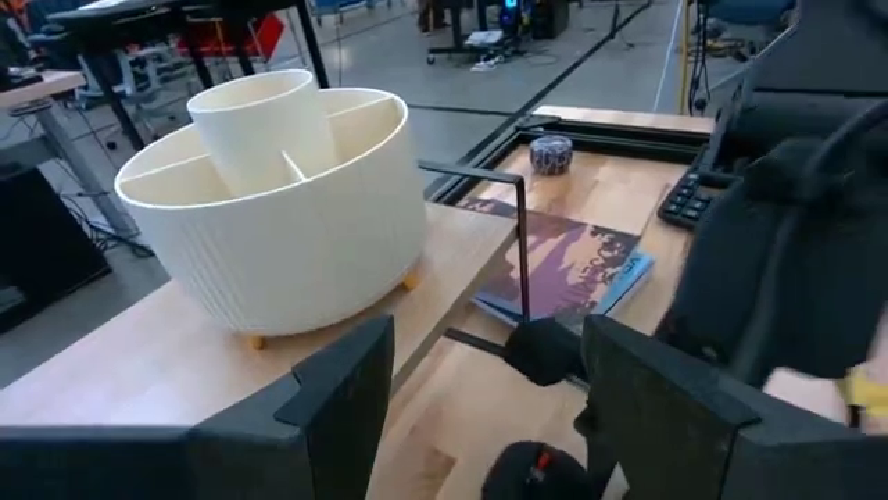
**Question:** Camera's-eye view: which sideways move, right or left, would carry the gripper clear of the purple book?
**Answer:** left

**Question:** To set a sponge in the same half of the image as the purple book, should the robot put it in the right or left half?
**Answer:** right

